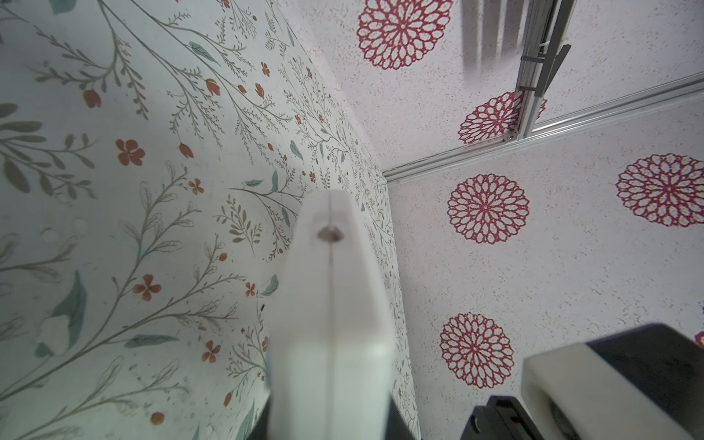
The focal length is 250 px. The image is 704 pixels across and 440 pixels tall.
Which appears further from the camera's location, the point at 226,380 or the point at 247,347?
the point at 247,347

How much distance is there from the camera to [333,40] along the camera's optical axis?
1.573ft

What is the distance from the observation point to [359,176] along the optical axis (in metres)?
0.576

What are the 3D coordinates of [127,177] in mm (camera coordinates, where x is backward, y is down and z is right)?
(-151, -23, -124)

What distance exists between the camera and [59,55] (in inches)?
5.23

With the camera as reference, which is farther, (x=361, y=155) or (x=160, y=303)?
(x=361, y=155)

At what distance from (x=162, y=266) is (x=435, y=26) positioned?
1.862 feet

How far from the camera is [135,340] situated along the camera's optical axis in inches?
5.44

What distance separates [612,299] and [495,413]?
703mm

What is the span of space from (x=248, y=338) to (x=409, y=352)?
58.5cm

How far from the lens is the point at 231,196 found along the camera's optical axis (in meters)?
0.221

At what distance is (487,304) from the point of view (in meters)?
0.671

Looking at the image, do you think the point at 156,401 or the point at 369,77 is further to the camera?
the point at 369,77

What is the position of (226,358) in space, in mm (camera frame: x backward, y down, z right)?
(-186, 100, -78)

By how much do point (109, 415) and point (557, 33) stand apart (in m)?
0.593

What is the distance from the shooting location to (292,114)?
0.351 metres

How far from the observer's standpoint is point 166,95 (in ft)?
0.604
